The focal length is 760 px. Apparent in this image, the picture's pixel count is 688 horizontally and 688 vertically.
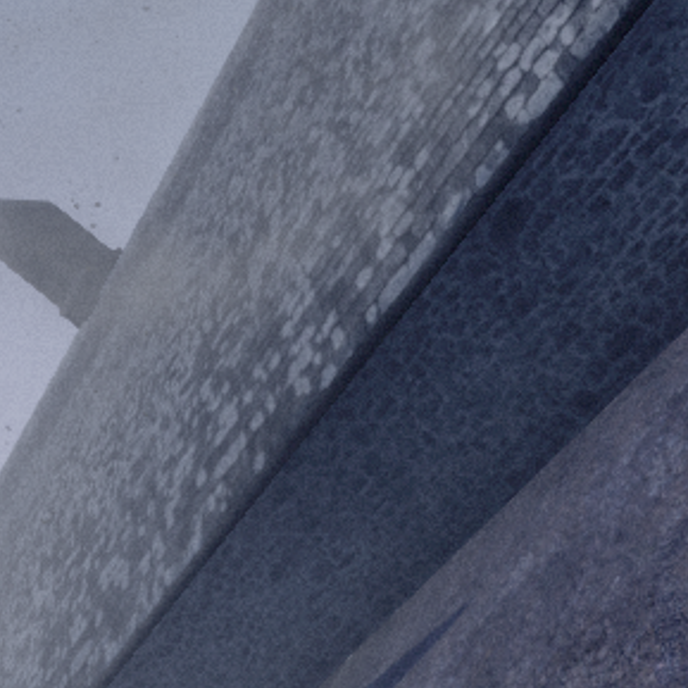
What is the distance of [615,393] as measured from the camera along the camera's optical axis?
937 centimetres

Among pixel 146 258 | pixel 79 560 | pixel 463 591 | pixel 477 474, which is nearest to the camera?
pixel 463 591

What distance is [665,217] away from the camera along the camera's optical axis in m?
8.21

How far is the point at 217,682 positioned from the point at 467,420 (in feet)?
24.0

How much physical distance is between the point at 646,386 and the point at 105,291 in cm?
1511

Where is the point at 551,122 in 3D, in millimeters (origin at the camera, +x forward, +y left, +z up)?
(8056, -2322, 2494)

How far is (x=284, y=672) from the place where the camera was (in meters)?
13.8

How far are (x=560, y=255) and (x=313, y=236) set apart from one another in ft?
14.0

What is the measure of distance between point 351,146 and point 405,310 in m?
3.00

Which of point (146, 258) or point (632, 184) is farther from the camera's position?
point (146, 258)

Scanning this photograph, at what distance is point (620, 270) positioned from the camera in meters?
8.67

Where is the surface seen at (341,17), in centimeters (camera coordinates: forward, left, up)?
(1240, 3, 561)

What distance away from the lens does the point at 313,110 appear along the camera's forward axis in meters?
12.6

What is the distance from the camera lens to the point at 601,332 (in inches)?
358

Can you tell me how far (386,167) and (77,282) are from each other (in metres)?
12.6

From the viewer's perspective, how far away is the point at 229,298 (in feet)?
45.9

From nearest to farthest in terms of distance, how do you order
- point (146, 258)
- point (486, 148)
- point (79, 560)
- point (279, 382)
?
point (486, 148)
point (279, 382)
point (79, 560)
point (146, 258)

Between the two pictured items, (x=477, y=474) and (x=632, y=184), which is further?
(x=477, y=474)

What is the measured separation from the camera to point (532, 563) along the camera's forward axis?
8.43 meters

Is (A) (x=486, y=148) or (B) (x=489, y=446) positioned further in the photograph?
(B) (x=489, y=446)

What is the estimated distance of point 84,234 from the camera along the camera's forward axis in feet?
69.5

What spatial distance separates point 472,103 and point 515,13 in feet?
3.96

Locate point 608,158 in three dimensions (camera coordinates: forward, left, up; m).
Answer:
(8.15, -3.00, 2.12)
